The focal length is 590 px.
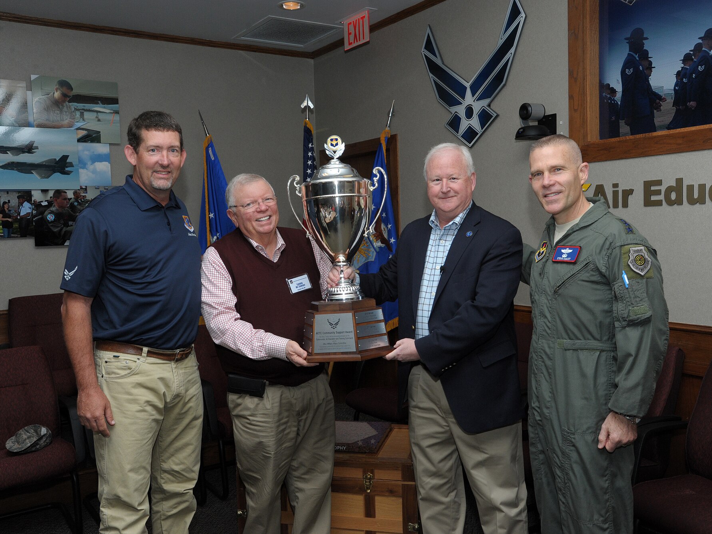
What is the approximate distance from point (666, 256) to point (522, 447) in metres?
1.25

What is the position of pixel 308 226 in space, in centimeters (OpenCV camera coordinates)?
(-19, -16, 240)

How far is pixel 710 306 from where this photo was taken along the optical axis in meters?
2.72

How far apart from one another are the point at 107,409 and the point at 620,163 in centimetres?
265

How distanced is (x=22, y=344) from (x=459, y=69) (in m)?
3.58

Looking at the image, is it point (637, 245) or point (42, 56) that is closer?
point (637, 245)

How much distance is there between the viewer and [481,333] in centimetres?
202

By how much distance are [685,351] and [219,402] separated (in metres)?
2.55

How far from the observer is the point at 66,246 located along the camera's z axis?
4.66m

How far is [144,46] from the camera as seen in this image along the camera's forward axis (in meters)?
4.97

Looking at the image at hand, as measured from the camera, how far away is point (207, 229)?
475 cm

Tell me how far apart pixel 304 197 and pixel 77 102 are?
328cm

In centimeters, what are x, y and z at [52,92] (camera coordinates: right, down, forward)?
(-235, -135, 458)

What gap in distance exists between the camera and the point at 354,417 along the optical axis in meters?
3.94

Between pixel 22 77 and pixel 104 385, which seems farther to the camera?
pixel 22 77

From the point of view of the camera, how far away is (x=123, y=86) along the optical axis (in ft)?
16.0

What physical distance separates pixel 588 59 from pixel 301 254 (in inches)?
79.3

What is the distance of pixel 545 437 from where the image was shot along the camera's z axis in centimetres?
196

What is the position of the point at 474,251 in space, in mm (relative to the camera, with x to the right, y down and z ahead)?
(421, -55, 2102)

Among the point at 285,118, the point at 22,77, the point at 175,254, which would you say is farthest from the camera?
the point at 285,118

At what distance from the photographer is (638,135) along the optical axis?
9.76 ft

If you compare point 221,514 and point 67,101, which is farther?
point 67,101

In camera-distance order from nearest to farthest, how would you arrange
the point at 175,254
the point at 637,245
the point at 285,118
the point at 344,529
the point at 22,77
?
1. the point at 637,245
2. the point at 175,254
3. the point at 344,529
4. the point at 22,77
5. the point at 285,118
